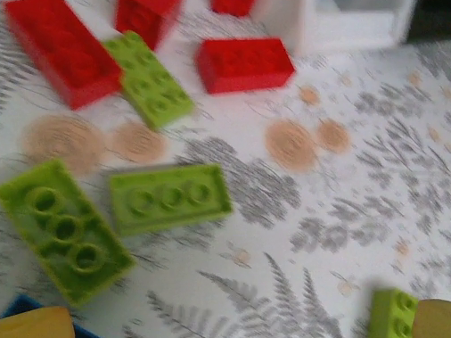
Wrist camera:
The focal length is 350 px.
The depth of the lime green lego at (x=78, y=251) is 16 centimeters.
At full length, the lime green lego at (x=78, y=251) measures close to 6 centimeters.
